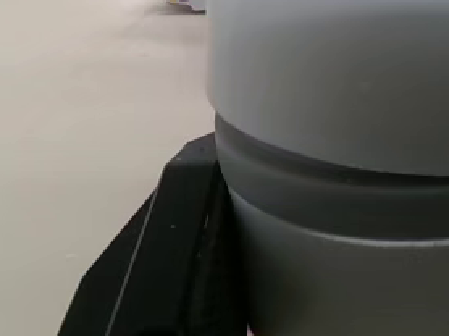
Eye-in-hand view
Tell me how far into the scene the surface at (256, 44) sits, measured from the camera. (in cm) 6.0 cm
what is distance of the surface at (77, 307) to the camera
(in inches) 2.6 in
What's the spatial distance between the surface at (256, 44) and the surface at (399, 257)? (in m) 0.026 m
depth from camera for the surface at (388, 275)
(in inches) 2.6 in
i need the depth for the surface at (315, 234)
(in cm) 6.5 cm
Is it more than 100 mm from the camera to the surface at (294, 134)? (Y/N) N
